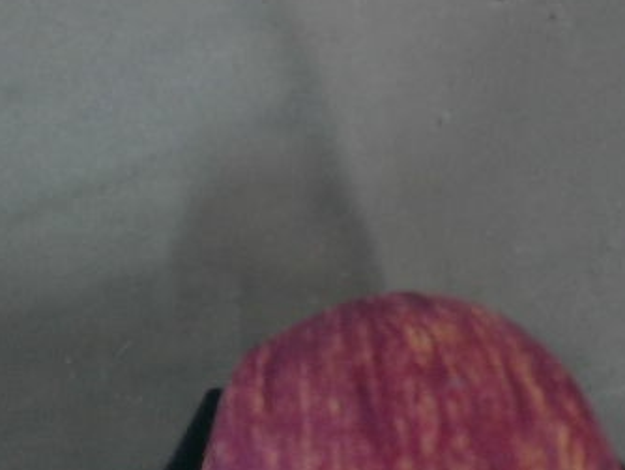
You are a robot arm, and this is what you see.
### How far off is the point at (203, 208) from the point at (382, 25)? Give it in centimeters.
4.4

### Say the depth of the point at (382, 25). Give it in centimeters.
14.4

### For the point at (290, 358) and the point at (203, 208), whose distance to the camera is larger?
point at (203, 208)

